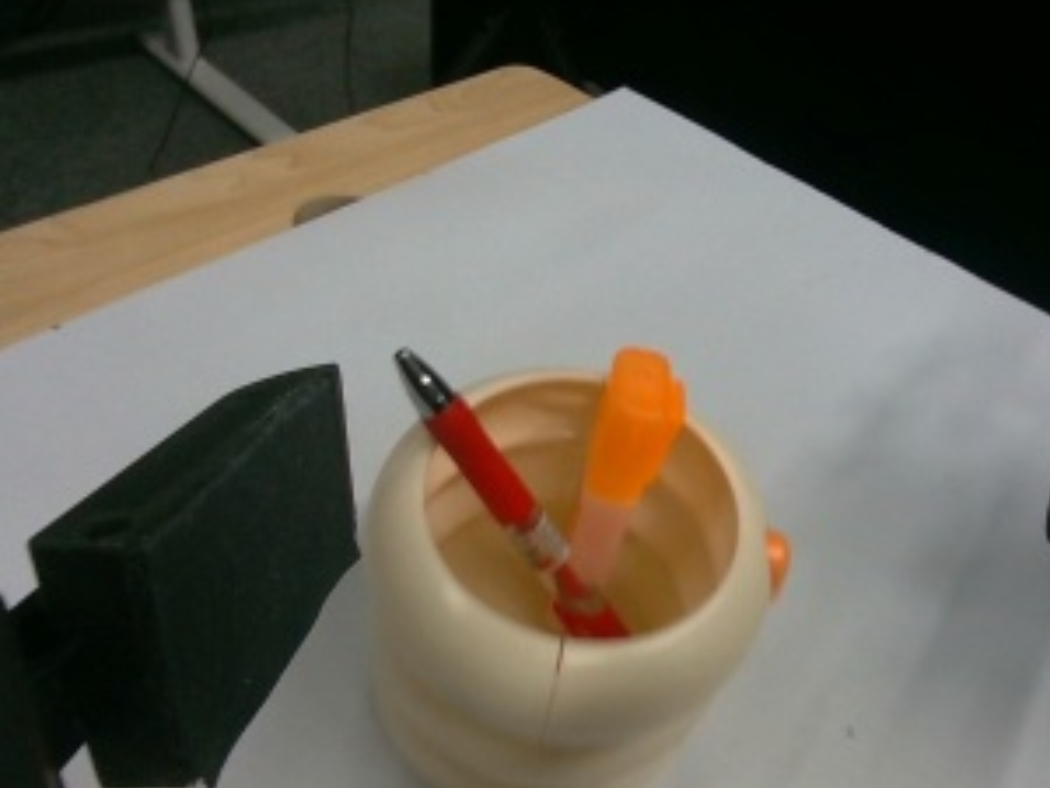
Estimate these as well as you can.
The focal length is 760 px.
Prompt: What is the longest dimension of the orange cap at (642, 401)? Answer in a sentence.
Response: Taking its longest dimension, the orange cap at (642, 401) measures about 4.1 centimetres.

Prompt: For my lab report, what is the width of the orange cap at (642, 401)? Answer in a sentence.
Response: The physical width of the orange cap at (642, 401) comes out to 2.0 centimetres.

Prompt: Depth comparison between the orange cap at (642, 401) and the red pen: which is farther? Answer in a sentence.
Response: When the orange cap at (642, 401) and the red pen are compared by camera distance, the farther is the red pen.

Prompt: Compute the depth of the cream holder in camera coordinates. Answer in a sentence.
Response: The camera's distance to the cream holder comes out to 16.1 centimetres.

